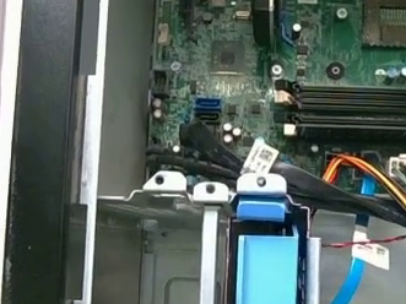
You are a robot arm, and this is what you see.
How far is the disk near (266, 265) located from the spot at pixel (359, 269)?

~101 millimetres

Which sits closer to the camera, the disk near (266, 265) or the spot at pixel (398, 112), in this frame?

The disk near (266, 265), it seems.

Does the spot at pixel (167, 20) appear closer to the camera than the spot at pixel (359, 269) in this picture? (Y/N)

N

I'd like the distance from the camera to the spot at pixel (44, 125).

Somewhere near 168 millimetres.

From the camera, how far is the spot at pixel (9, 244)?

About 162 millimetres.

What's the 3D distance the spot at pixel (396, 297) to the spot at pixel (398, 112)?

It's about 122 millimetres.

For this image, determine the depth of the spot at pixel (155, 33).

Depth: 337 millimetres.

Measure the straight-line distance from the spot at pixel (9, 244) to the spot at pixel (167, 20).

About 215 millimetres apart.

